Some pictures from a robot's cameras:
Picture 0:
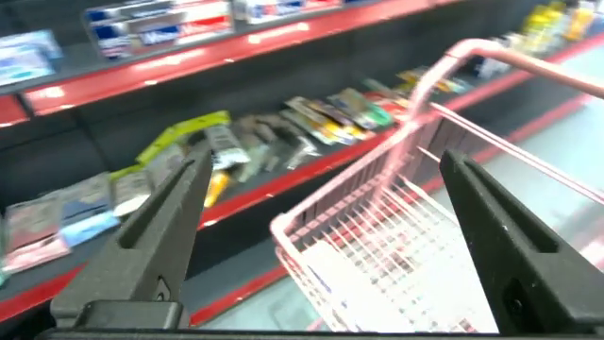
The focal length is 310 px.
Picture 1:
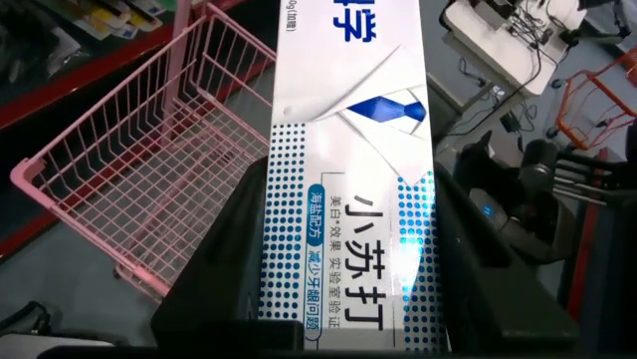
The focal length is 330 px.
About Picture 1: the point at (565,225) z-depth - 1556 mm
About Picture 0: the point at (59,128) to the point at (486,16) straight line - 1703 mm
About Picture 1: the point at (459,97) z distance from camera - 2102 mm
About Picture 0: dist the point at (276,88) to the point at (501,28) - 1217 mm
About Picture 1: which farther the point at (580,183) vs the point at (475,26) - the point at (580,183)
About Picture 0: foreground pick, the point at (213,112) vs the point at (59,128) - the point at (59,128)
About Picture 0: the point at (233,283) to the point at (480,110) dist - 1491 mm
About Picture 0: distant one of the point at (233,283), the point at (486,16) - the point at (486,16)
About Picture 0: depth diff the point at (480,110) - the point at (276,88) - 537 mm
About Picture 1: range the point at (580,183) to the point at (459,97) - 999 mm
